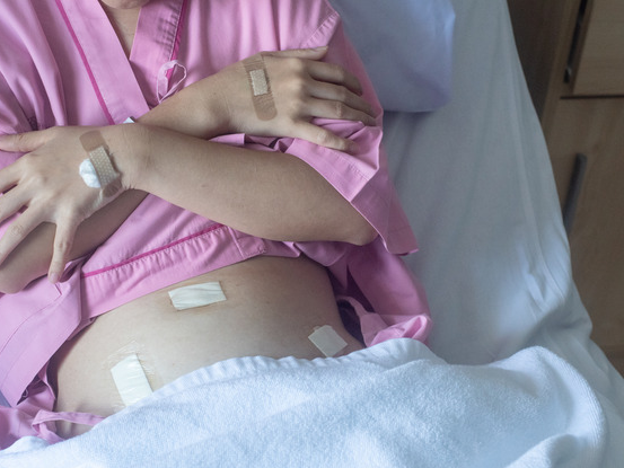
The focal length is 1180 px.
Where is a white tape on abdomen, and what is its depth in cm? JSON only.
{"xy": [196, 296], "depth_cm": 115.1}
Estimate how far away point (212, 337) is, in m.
1.13
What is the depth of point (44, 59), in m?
1.16
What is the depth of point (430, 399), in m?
1.01
